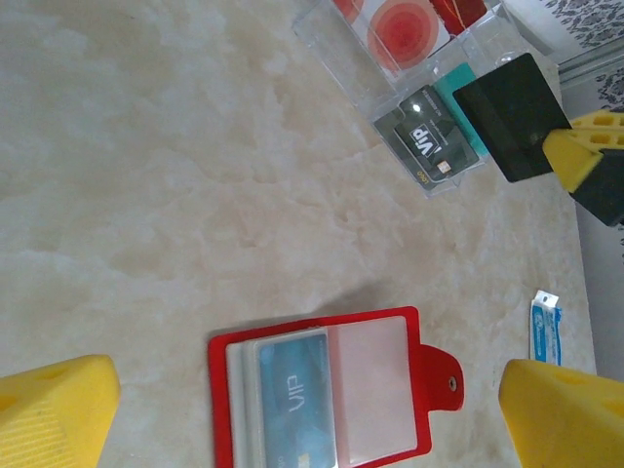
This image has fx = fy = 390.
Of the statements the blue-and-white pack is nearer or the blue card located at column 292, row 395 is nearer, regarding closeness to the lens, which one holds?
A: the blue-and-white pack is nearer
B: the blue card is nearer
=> B
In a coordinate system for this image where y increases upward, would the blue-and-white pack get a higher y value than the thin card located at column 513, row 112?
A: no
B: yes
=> A
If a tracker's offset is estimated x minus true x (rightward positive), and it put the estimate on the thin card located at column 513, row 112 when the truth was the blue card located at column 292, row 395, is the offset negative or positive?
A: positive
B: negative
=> A
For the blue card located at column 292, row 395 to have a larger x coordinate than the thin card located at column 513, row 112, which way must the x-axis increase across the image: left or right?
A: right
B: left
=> B
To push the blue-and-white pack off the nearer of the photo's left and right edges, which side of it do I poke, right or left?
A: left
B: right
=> A
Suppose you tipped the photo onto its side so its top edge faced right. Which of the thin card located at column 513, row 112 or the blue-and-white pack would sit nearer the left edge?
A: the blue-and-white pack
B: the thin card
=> A
